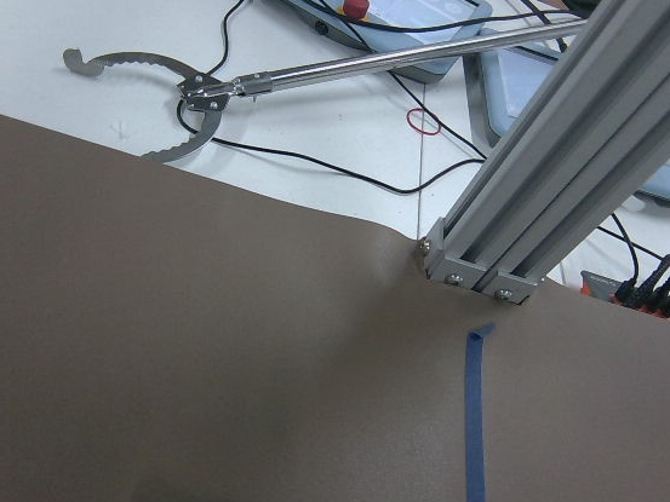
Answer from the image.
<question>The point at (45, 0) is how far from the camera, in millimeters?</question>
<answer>558 millimeters</answer>
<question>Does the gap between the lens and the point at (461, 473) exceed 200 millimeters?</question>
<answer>yes</answer>
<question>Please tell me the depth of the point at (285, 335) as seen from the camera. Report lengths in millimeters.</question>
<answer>291 millimeters</answer>
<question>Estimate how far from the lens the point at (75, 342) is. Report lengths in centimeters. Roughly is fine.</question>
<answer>26 centimeters</answer>
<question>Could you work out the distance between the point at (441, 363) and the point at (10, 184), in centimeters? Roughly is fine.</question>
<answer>25 centimeters</answer>
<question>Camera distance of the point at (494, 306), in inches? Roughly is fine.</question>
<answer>14 inches</answer>
